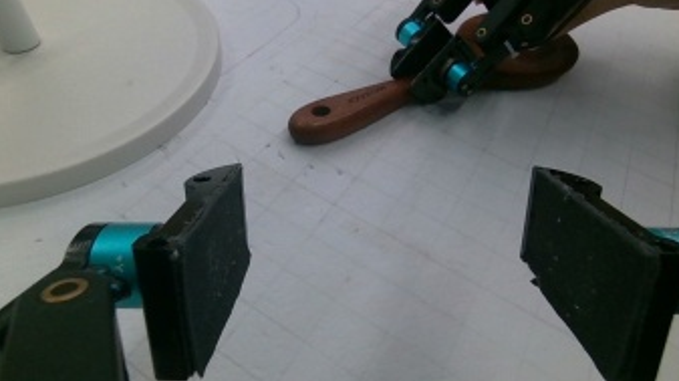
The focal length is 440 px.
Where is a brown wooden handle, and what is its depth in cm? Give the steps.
Position in the image: (337, 115)
Edge pixels: (345, 93), (357, 130)
Span in pixels = √((357 - 345)² + (130 - 93)²) = 39 px
Real span ≈ 2.1 cm
Depth = focal length · real span / span in pixels = 440 · 2.1 / 39 = 23.7 cm
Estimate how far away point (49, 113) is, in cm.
20.5
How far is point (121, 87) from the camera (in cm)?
22.3
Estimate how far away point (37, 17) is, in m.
0.25
